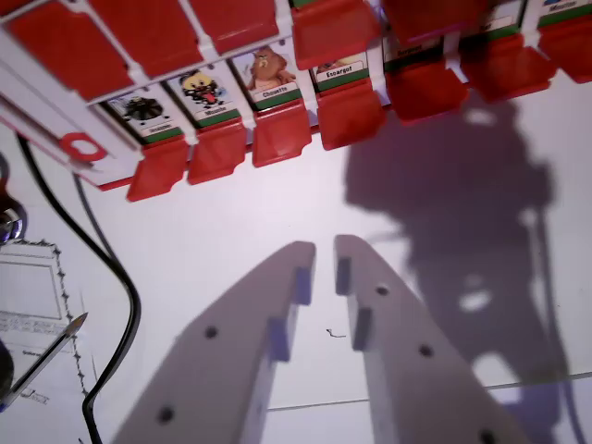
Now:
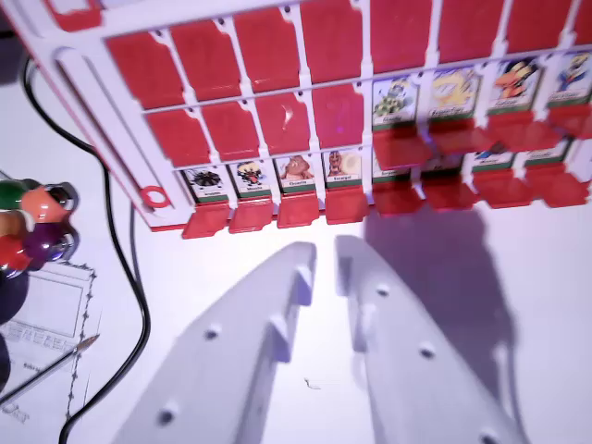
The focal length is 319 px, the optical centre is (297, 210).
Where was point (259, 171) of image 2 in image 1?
[214, 84]
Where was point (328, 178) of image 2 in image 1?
[318, 77]
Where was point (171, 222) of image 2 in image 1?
[120, 176]
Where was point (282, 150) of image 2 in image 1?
[237, 41]
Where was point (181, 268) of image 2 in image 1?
[154, 229]
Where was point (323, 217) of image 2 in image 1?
[317, 138]
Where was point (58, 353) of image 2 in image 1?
[52, 337]
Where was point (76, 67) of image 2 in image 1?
out of view
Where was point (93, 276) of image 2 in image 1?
[57, 252]
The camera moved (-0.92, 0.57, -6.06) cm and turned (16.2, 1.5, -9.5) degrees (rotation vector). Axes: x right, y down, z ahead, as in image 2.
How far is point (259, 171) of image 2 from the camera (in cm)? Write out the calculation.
In image 1: (214, 84)
Lens distortion: small
Without the rotation = (214, 84) rotated by (-16.2, -1.5, 9.5) degrees = (225, 168)
Parallax in x = 225 - 259 = -34 px
Pixels from centre = 225 - 297 = -72 px
Depth = (focal length · move right - pixels from centre · move ahead) / parallax = (319 · (-0.92) - (-72) · (-6.06)) / (-34) = (-293.48 - 436.32) / (-34) = -729.8 / (-34) = 21.5 cm
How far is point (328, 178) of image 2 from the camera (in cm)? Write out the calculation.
In image 1: (318, 77)
Lens distortion: small
Without the rotation = (318, 77) rotated by (-16.2, -1.5, 9.5) degrees = (321, 178)
Parallax in x = 321 - 328 = -7 px, too small to triangulate
Depth by eye ≈ 21.7 cm
